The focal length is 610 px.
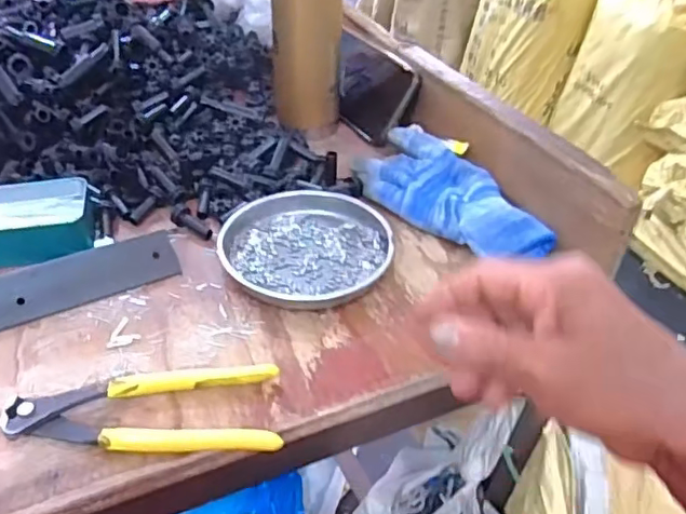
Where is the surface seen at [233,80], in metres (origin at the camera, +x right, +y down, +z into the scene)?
(-0.124, -0.190, 0.686)

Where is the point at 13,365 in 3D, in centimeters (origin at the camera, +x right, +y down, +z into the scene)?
(-22.2, 7.3, 38.3)

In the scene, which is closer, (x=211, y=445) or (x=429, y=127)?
(x=211, y=445)

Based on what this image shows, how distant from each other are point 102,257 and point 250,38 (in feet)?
1.216

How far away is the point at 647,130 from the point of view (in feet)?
5.497

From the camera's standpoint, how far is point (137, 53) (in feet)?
2.080

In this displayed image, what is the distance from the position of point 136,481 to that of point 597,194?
354 millimetres

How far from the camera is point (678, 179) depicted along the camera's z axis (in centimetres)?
160.4

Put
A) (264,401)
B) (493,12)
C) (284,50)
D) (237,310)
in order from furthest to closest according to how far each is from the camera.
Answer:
(493,12) → (284,50) → (237,310) → (264,401)

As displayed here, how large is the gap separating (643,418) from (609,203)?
0.760 ft

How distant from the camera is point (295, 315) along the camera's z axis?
0.434m

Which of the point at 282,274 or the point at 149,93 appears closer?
the point at 282,274

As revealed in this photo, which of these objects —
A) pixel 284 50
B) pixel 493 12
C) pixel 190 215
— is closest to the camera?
pixel 190 215

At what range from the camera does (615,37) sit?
1716 millimetres

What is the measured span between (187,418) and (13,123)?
1.276ft

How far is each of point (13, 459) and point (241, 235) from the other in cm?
23.9

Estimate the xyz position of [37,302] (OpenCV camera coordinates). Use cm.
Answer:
(-22.2, 3.4, 42.0)

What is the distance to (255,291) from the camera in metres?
0.448

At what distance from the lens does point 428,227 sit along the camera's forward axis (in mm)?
508

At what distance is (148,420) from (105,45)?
0.432m

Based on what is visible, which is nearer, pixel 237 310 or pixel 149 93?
pixel 237 310

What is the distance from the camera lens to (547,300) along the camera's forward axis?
268 millimetres

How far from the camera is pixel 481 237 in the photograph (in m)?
0.467
